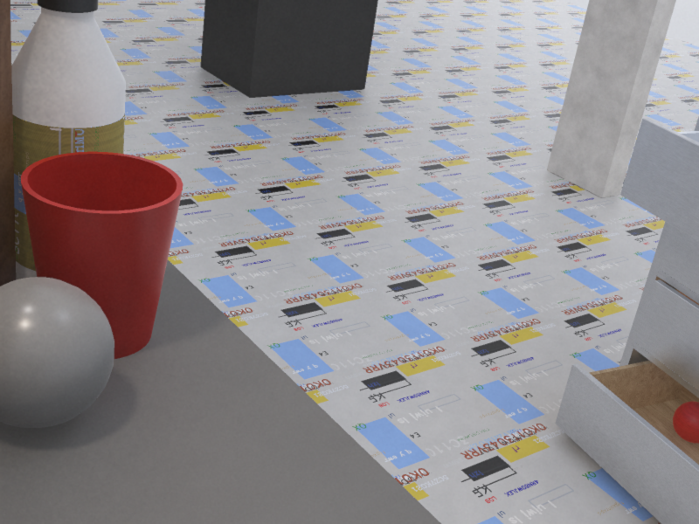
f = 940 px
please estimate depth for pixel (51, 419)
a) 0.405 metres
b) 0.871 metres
a
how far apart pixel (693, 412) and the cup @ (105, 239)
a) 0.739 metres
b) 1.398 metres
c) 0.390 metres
b
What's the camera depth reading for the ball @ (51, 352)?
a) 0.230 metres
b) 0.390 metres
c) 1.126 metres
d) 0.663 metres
b
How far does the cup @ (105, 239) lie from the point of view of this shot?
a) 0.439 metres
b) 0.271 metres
a
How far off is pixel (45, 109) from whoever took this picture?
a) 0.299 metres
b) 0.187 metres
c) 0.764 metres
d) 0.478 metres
d
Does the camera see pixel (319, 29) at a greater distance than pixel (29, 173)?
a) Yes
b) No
a
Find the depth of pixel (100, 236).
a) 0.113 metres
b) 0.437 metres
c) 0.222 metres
b
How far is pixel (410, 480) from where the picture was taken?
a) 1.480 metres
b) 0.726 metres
a
